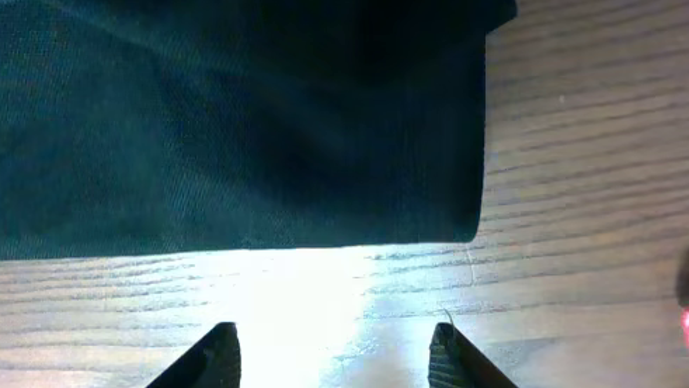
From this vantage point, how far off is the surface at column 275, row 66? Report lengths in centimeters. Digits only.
10.8
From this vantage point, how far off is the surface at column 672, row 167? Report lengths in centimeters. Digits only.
13.2
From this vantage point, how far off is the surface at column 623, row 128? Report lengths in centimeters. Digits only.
12.6
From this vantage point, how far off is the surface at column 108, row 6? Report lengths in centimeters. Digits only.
10.3
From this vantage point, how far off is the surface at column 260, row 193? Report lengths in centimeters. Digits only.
12.7
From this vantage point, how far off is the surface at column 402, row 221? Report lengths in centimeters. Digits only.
12.4
